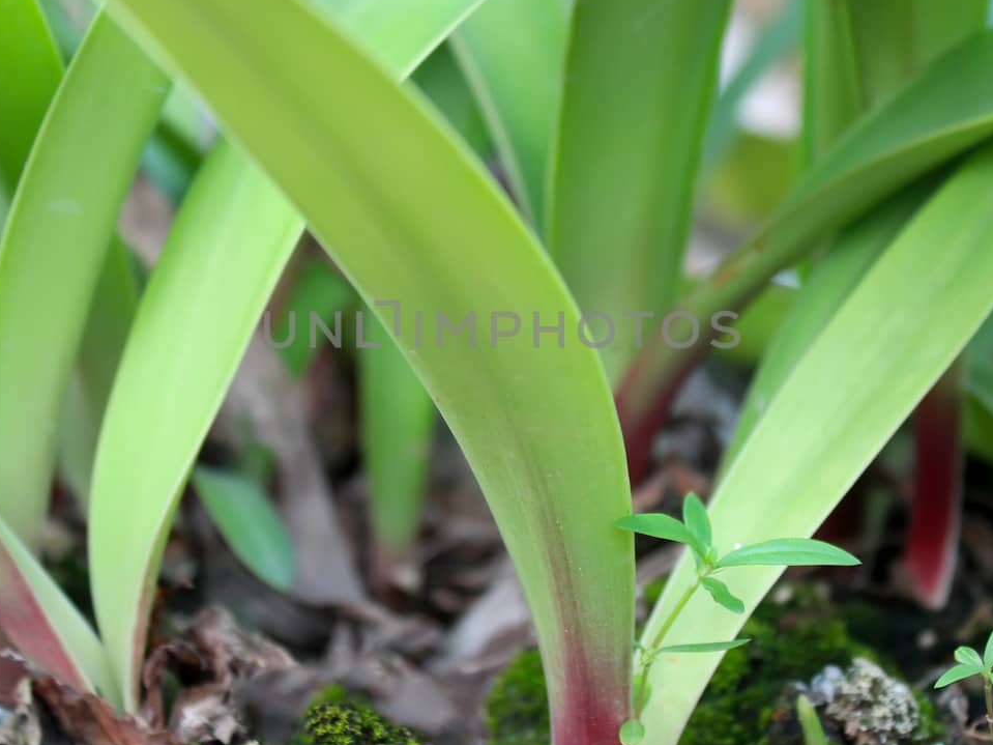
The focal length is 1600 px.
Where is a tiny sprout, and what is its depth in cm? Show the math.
Pixel: (709, 583)
Opposite edges: (619, 739), (768, 540)
Size in pixels = √((768 - 619)² + (739 - 540)²) = 249 px
True size ≈ 5.6 cm
Depth = focal length · true size / size in pixels = 1600 · 5.6 / 249 = 36.0 cm
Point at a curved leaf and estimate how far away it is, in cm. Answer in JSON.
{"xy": [409, 261], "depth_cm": 32.3}
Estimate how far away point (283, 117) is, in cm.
30.0
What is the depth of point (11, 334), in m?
0.433
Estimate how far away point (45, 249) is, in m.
0.424
